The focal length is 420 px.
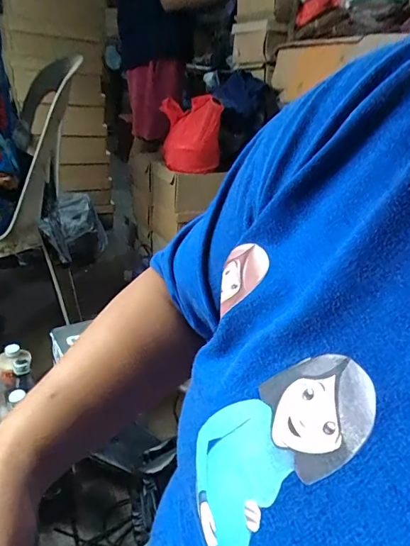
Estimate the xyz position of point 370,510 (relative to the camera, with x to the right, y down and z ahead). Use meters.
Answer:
(0.054, 0.077, 0.136)

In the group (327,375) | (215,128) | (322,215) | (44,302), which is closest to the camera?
(327,375)

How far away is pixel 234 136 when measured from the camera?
1149 mm

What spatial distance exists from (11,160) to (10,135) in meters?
0.226

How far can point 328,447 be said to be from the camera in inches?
6.00

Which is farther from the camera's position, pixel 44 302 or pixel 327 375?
pixel 44 302

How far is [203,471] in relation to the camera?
6.94 inches

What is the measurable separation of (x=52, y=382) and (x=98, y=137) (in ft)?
6.016

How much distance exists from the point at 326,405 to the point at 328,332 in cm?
2.9

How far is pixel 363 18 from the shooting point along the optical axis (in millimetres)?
1019

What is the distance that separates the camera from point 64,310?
3.694 feet

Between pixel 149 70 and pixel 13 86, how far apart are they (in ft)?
2.334

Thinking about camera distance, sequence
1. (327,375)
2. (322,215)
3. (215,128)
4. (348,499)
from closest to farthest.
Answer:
(348,499) → (327,375) → (322,215) → (215,128)

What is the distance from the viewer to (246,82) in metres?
1.183

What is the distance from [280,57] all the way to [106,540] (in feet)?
3.748

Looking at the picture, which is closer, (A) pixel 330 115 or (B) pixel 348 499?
(B) pixel 348 499

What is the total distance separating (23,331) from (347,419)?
50.24 inches

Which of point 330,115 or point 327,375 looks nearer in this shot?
point 327,375

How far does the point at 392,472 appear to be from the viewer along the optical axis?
139mm

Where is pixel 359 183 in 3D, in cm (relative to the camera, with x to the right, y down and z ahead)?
(6.9, -4.0, 18.9)

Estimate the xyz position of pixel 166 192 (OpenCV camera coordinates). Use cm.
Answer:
(-10.2, -21.2, 110.9)

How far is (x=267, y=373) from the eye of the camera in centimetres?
17.9

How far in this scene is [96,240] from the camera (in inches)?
65.24
